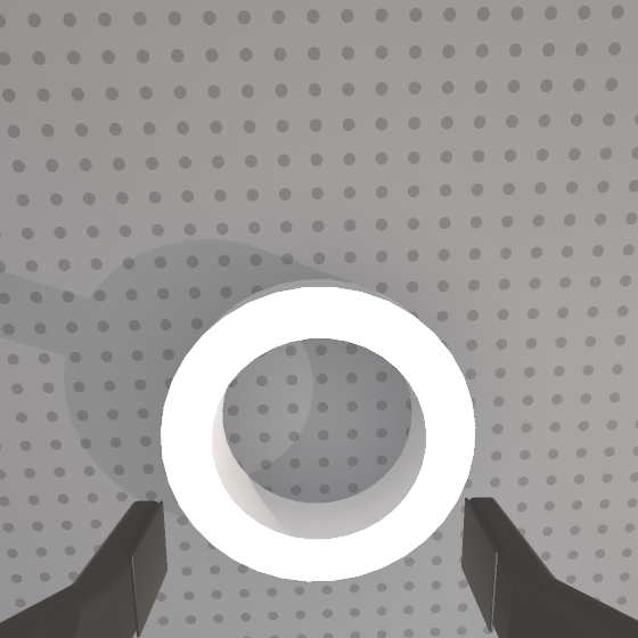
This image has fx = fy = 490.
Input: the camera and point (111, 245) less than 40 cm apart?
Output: Yes
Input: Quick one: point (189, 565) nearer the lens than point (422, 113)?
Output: No
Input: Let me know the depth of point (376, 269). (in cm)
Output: Around 18.6 cm
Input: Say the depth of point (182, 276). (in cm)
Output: Around 18.5 cm
